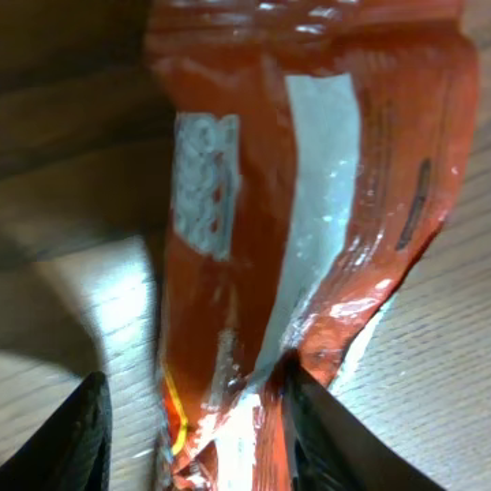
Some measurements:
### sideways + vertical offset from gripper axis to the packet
Before approaching the packet, the arm must first move 21 millimetres right and 65 millimetres up.

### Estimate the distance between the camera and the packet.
Relative to the camera, the packet sits at a depth of 66 millimetres.

